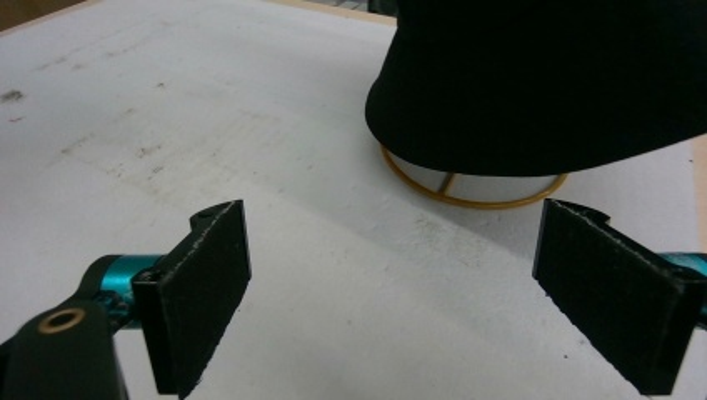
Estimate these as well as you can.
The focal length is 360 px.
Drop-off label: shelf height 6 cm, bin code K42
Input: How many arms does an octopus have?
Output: An octopus has eight arms.
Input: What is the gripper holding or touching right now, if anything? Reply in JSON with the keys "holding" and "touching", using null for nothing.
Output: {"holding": null, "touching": null}
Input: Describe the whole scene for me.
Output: A gripper with two black jaws and teal parts is open over a white, slightly dirty surface. Beyond it, a black hat-like item sits on a gold-coloured wire stand with a round base. Light wood-coloured edging shows along the border of the surface.
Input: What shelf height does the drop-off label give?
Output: The label gives a shelf height of 6 cm.
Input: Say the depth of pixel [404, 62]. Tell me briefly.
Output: 23.6 centimetres from the camera.
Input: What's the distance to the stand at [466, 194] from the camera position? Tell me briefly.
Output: Depth: 27.2 centimetres.
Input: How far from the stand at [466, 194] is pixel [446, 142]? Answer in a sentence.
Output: My estimate is 5.9 centimetres.
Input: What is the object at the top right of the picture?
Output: It looks like a black hat with a wide brim, resting on a gold-coloured wire stand.
